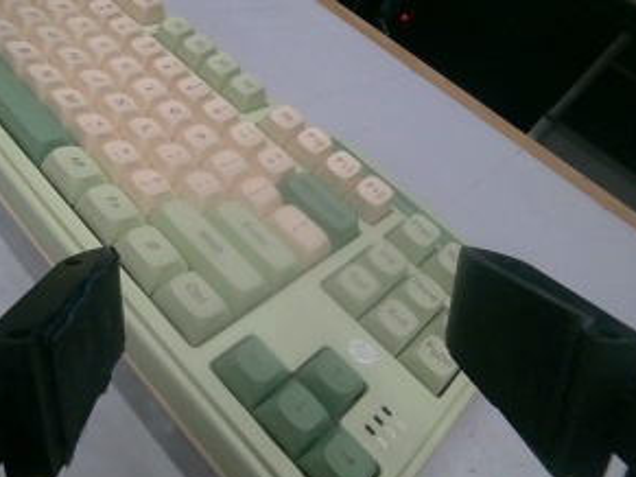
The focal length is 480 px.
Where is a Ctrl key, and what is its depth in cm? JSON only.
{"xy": [195, 311], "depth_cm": 15.1}
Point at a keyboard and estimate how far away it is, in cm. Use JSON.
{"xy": [140, 154], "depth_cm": 19.5}
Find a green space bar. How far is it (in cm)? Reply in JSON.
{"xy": [25, 119], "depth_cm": 18.5}
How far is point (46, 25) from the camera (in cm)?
23.0
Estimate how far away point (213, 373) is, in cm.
14.8
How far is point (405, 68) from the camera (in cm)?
43.5
